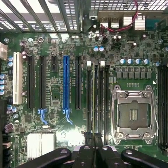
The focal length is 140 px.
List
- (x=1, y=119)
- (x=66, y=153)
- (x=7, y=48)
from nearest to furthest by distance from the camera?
(x=66, y=153), (x=1, y=119), (x=7, y=48)

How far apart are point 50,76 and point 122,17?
15.2cm

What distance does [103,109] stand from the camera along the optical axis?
236 millimetres

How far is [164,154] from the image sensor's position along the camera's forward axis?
22.2 centimetres

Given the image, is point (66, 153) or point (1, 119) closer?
point (66, 153)

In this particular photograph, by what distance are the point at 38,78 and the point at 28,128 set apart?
87 millimetres

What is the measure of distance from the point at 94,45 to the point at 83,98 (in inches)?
3.71

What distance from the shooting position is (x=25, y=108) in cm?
23.9

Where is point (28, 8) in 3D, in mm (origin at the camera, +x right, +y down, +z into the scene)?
(-69, -93, 171)

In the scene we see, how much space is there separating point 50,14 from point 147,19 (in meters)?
0.155

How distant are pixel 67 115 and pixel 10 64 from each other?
0.129 m

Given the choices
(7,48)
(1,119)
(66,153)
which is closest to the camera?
(66,153)

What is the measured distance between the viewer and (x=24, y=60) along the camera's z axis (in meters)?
0.238

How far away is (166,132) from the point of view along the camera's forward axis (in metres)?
0.232

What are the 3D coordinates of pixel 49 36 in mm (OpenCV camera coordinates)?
(-61, -82, 242)

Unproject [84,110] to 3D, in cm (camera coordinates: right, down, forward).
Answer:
(0.1, 4.5, 23.7)

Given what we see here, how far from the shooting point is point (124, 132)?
0.231 meters

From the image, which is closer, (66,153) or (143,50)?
(66,153)

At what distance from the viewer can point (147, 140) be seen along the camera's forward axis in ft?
0.770

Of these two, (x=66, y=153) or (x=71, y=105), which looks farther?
(x=71, y=105)

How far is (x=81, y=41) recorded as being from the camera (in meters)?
0.241

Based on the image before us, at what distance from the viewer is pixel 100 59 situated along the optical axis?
236 millimetres
